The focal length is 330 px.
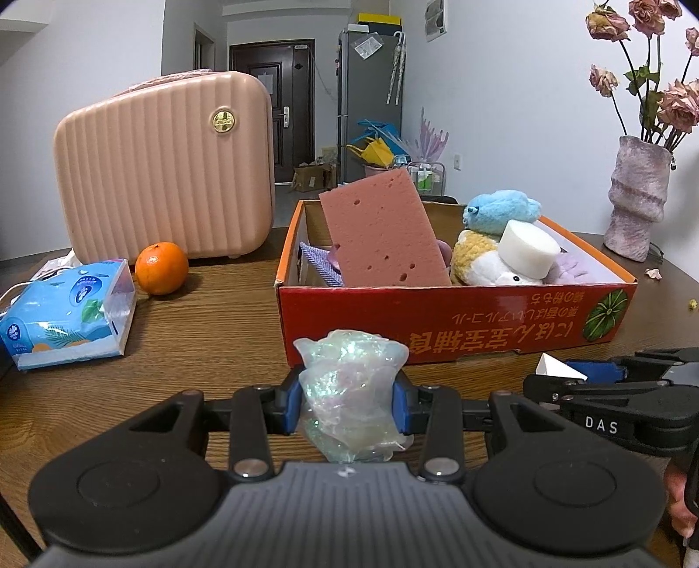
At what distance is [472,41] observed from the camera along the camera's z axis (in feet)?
4.120

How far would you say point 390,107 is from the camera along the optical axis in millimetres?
2595

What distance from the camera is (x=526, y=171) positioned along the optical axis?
1115 millimetres

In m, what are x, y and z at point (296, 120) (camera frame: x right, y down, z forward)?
(-0.717, -2.404, 4.093)

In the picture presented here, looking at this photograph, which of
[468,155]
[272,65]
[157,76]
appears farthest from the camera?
[272,65]

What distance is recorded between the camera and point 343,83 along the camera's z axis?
7.997 ft

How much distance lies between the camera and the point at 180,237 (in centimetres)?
36.5

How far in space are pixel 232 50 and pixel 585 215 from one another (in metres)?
4.670

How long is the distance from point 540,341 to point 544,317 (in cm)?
2.8

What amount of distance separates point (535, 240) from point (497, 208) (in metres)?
0.053

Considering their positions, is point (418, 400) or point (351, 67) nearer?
point (418, 400)

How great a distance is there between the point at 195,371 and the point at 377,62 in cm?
300.3

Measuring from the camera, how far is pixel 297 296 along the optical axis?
20.0cm

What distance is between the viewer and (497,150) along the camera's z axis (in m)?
1.293

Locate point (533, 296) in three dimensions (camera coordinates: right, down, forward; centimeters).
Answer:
(13.7, 0.3, 21.4)

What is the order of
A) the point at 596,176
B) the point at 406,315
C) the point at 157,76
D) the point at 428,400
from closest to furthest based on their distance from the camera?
the point at 428,400
the point at 406,315
the point at 596,176
the point at 157,76

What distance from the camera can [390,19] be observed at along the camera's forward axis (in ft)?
7.302

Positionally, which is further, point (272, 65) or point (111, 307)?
point (272, 65)

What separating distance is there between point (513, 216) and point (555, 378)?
18.0cm

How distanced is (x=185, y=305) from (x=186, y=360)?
92 millimetres

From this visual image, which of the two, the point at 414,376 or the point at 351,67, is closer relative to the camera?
the point at 414,376

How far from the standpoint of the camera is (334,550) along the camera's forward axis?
0.038m

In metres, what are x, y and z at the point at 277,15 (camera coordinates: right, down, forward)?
(-0.951, -3.741, 3.146)
